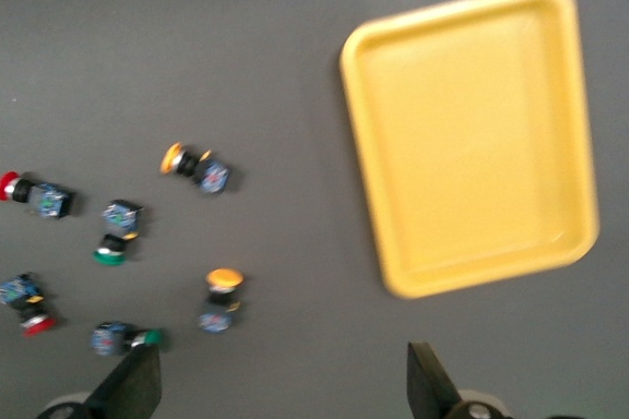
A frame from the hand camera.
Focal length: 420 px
[request] I'm curious how wide the tray seen at <562, 109> is.
[reply] That'd be about 10.7 in.
[request] I'm wondering how far the buttons seen at <221, 297> is from the tray seen at <562, 109>.
[reply] It comes to 18.8 in.
[request] Checking: how far is the buttons seen at <221, 297> from my camera right now?
[reply] The depth is 21.3 in.
